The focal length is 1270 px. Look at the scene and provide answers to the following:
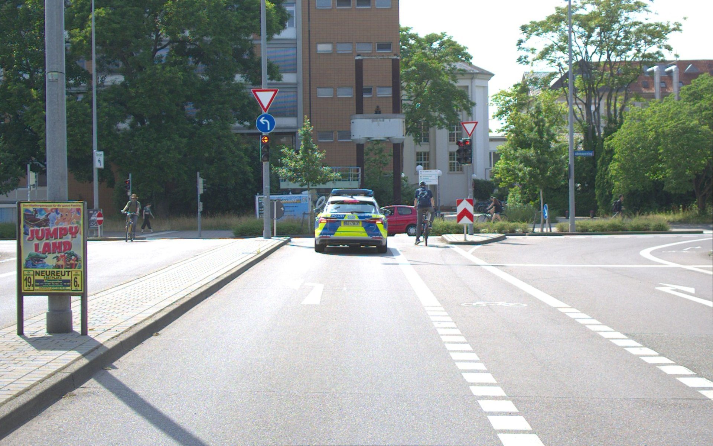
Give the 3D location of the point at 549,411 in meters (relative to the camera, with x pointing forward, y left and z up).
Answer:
(9.28, -1.42, -1.40)

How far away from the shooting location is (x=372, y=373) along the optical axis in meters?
11.1

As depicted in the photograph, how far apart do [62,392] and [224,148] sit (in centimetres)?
6922

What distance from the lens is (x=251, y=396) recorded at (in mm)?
9704

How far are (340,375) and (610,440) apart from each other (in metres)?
3.21

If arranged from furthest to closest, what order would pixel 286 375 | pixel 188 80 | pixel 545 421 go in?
pixel 188 80
pixel 286 375
pixel 545 421

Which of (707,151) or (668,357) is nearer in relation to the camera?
(668,357)

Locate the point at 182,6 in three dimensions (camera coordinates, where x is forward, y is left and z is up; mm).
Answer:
(77820, 10528, 12869)

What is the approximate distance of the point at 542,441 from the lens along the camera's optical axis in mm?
8262

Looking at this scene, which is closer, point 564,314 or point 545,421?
point 545,421

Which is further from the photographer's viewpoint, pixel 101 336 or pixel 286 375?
pixel 101 336

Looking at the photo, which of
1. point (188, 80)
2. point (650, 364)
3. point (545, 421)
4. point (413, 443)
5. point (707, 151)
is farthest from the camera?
point (188, 80)

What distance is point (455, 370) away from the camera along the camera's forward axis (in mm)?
11318

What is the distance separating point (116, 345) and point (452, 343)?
12.0 ft

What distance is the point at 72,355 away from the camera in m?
10.8

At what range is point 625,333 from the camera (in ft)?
47.7

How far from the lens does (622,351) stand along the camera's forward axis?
42.4ft

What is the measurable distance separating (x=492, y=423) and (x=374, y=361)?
3.11 metres

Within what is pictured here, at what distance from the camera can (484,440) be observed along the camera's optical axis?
8119 millimetres

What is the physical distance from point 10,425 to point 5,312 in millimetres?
8483

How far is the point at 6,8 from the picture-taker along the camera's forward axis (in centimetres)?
7530

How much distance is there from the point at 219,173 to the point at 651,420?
70.1 m

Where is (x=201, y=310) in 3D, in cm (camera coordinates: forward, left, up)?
(1629, 196, -116)
